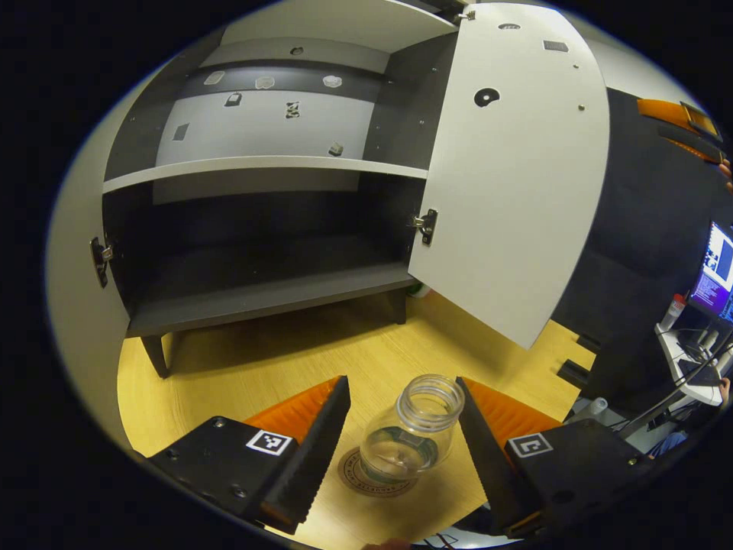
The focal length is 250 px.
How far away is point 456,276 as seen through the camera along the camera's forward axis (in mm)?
297

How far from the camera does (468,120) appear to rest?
0.240 metres

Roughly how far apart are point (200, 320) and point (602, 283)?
4.037 ft

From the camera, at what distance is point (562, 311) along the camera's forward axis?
87.1 centimetres

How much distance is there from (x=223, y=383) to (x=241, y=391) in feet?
0.114

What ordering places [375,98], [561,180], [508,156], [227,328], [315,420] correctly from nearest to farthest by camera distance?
1. [315,420]
2. [561,180]
3. [508,156]
4. [227,328]
5. [375,98]

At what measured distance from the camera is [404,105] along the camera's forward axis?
356 millimetres

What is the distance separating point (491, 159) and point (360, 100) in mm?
398

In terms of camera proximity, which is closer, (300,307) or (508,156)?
(508,156)

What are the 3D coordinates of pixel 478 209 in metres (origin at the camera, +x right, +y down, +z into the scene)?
(0.129, -0.089, 0.255)

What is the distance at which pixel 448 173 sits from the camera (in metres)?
0.285

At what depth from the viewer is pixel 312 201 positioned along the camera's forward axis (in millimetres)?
507

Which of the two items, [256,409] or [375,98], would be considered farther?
[375,98]

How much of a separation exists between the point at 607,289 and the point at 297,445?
1144 millimetres

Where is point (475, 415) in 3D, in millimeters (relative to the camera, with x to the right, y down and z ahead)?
(51, 80, 93)

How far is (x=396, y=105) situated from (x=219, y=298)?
0.491 metres

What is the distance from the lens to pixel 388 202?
43.5cm

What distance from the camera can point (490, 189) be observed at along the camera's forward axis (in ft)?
0.771

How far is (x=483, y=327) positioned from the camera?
426mm

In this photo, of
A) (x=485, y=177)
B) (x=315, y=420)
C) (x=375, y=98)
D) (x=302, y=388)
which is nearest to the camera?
(x=315, y=420)

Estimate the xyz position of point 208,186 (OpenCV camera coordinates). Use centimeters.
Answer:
(-32.3, -19.5, 37.9)

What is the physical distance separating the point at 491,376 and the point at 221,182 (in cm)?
62.3

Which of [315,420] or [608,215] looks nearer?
[315,420]
